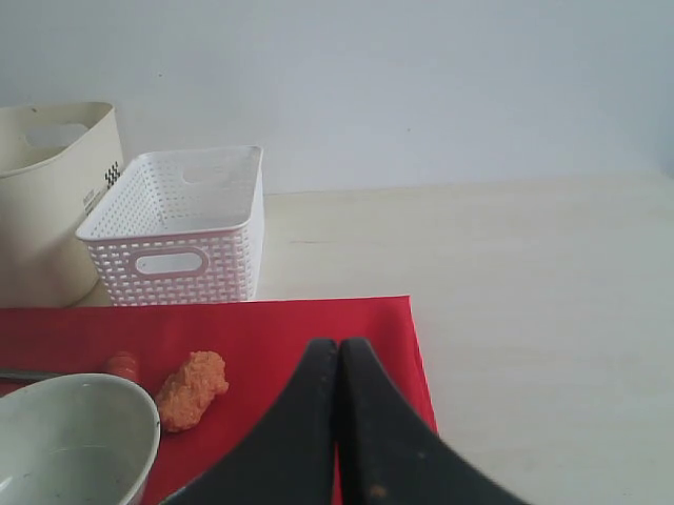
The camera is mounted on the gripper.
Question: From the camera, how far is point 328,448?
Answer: 8cm from the camera.

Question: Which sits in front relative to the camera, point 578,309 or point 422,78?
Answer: Point 578,309 is nearer.

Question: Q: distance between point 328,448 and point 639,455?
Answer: ~33cm

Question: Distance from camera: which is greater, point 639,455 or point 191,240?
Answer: It would be point 191,240.

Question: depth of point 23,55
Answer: 62cm or so.

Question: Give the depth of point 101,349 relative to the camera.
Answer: It's roughly 42cm from the lens.

